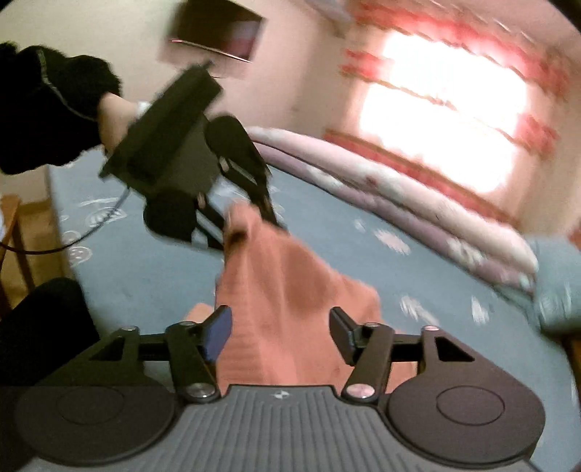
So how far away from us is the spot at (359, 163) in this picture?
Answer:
114.3 cm from the camera.
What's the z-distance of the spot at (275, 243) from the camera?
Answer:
About 25.3 cm.
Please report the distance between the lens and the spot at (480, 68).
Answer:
It's about 149.3 cm away.
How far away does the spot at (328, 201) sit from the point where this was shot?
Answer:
Somewhere near 108.7 cm.
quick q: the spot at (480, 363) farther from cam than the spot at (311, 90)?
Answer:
no
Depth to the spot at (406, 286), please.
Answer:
It's about 64.6 cm away.
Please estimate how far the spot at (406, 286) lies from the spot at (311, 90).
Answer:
It's about 259.0 cm.
